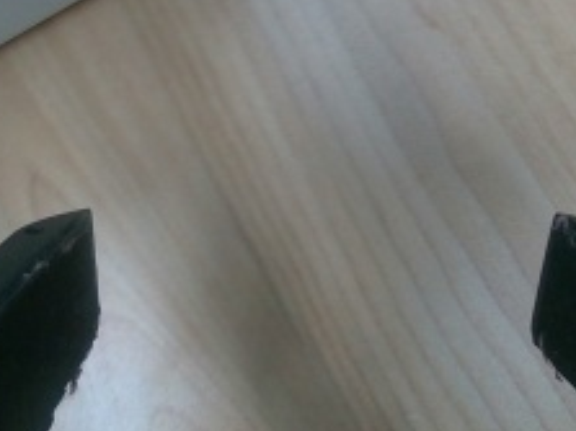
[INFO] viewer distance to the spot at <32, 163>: 6.3 in
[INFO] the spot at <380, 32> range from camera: 6.9 in
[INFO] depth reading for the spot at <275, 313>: 6.4 in
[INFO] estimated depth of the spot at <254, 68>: 6.7 in
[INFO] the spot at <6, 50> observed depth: 6.5 in
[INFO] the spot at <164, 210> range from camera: 6.4 in
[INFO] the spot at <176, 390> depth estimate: 6.2 in
